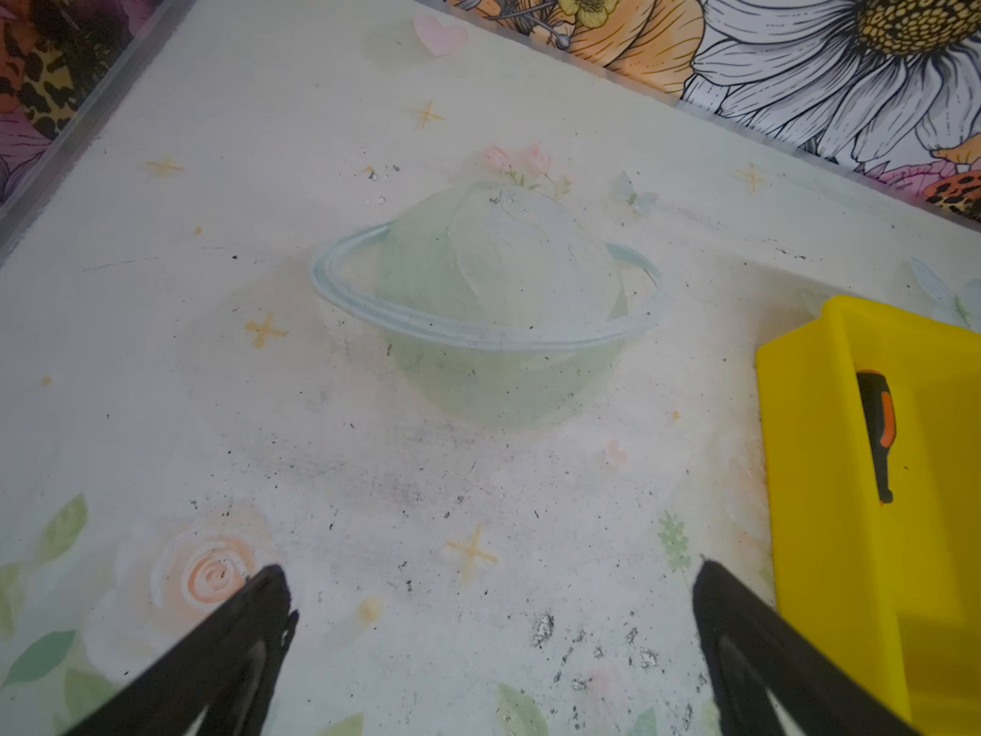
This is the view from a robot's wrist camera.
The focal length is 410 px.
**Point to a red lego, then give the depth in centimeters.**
not in frame

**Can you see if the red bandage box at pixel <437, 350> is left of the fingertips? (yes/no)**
no red bandage box in view

